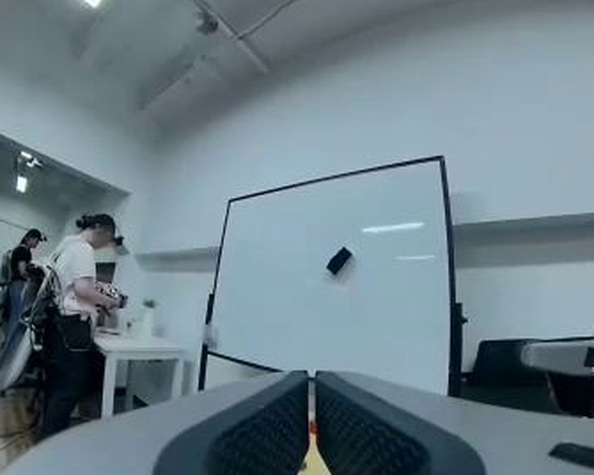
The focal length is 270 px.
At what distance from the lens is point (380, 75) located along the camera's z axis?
4.970 ft

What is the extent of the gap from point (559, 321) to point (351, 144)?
134.8 centimetres

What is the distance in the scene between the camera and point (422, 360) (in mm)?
801

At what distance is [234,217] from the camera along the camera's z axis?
5.166ft

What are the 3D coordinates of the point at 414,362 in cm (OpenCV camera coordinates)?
(39.5, 43.1, 81.6)

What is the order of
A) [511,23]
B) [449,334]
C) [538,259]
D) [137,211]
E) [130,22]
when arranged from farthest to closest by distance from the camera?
[137,211]
[130,22]
[511,23]
[538,259]
[449,334]

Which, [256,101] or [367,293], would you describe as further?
[256,101]

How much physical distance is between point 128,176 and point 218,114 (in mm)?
1316

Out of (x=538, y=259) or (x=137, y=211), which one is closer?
(x=538, y=259)

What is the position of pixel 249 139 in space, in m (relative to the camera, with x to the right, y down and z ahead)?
(-0.387, -0.785, 2.069)

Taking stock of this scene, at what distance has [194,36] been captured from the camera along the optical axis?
7.017 feet

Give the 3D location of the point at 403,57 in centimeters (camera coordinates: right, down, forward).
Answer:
(66.2, -116.2, 145.3)

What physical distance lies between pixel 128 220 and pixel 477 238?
3216 millimetres

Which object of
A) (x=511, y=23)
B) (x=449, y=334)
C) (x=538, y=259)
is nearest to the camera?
(x=449, y=334)

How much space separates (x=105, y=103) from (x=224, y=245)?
2589 mm

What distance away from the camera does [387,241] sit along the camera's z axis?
1.004 m

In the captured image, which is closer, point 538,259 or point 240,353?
point 538,259

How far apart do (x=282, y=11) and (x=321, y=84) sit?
2.304 feet

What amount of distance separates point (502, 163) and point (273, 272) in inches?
45.90

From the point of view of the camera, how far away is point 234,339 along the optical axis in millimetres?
1303

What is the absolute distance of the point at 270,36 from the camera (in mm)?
1947

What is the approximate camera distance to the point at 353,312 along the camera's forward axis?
99.7cm

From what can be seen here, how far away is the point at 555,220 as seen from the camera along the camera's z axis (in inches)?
32.11
